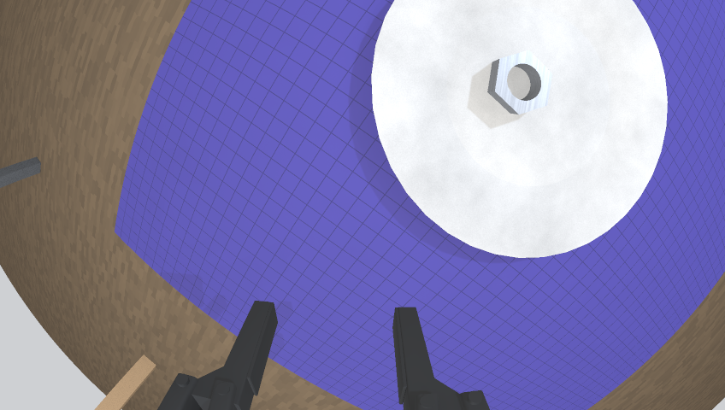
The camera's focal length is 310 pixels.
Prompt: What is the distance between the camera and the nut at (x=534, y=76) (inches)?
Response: approximately 7.0 inches

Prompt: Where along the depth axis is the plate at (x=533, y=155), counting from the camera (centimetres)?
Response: approximately 20.5 centimetres

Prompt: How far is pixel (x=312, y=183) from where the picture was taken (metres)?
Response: approximately 0.243 metres

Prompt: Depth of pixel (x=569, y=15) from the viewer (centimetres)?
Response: approximately 16.4 centimetres

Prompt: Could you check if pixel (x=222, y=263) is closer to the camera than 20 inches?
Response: yep

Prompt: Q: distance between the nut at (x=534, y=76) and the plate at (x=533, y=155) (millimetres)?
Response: approximately 59 millimetres

